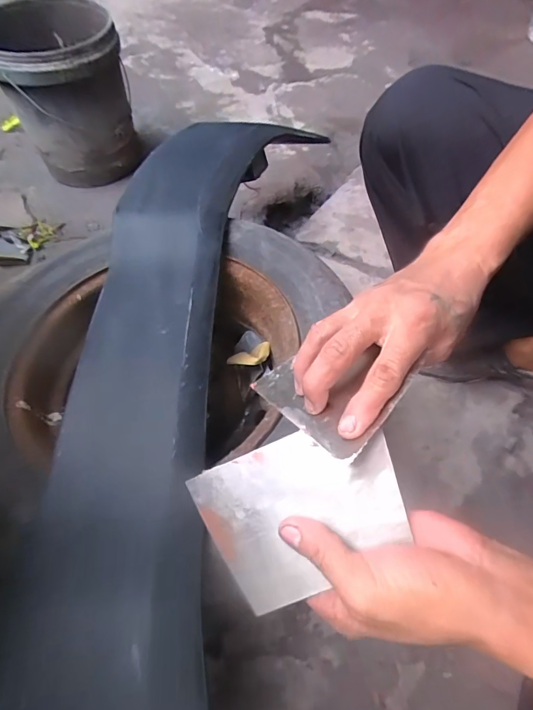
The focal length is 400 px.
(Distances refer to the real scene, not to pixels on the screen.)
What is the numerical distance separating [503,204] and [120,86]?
979mm

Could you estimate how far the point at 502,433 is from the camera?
0.59 meters

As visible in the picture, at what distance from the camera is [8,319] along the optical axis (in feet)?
1.97

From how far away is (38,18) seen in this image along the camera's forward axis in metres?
0.97

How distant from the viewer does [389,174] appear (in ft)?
1.38

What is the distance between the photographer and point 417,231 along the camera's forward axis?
0.44m

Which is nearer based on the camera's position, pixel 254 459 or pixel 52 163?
pixel 254 459

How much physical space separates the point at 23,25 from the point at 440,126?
1.11 metres

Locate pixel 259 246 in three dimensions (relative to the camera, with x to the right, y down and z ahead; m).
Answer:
(-0.010, -0.171, 0.640)

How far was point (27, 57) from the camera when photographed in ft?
2.61

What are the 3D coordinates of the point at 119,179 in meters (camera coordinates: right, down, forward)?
(-0.392, -0.468, 1.085)

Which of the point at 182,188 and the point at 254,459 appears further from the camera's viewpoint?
the point at 182,188

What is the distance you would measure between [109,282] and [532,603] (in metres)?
0.55

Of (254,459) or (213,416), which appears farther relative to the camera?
(213,416)

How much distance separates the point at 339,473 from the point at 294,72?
1415mm

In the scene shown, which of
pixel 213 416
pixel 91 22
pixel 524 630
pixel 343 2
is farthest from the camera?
pixel 343 2

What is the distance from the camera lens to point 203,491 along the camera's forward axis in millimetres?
292

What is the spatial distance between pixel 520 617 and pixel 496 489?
0.43 meters

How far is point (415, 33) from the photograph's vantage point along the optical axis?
1340mm

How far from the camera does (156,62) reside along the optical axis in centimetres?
135.4

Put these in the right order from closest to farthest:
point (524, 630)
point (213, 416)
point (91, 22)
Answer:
point (524, 630) < point (213, 416) < point (91, 22)

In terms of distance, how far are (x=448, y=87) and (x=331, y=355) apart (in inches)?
12.30

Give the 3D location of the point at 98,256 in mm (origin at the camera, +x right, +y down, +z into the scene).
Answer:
(-274, -160, 661)
